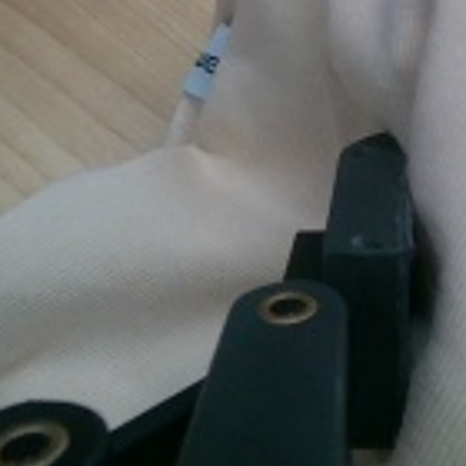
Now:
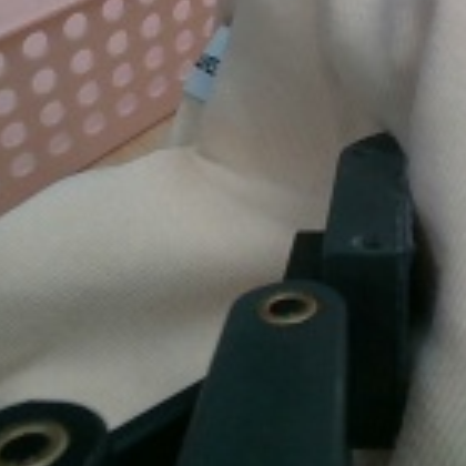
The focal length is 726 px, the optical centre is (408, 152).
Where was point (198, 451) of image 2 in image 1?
on the gripper
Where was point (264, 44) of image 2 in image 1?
moved
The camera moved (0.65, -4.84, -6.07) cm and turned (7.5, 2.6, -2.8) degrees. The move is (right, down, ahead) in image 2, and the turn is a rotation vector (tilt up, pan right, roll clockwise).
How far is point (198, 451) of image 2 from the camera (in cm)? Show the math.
Match in image 1: it moves with the camera, so can't triangulate
Estimated depth ≈ 5.3 cm
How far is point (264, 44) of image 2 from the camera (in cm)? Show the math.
Match in image 1: it moved, so can't triangulate
Estimated depth ≈ 13.0 cm
